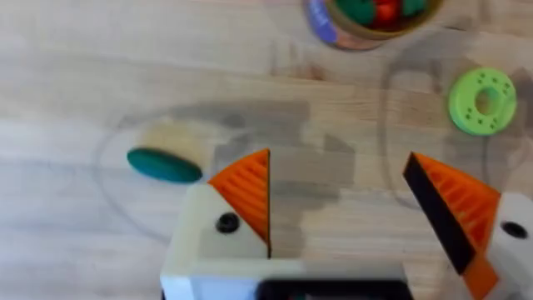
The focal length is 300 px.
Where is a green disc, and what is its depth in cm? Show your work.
Location: (484, 82)
Endpoints: (482, 68), (482, 135)
Size in pixels = 135 − 68 = 67 px
Real size ≈ 8.8 cm
Distance from the camera = focal length × real size / size in pixels = 300 × 8.8 / 67 = 39.4 cm
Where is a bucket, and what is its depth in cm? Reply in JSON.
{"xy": [345, 34], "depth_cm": 33.6}
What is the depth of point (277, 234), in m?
0.411
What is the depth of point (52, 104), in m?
0.371
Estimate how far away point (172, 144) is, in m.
0.388
